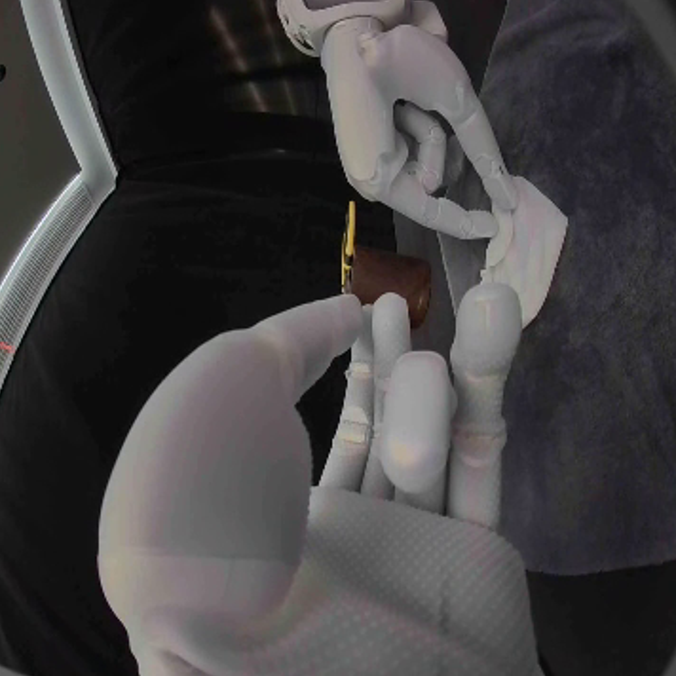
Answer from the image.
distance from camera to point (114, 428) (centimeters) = 57.2
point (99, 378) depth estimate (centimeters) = 62.4
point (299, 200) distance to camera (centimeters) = 113.3
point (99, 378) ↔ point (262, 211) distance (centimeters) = 85.6
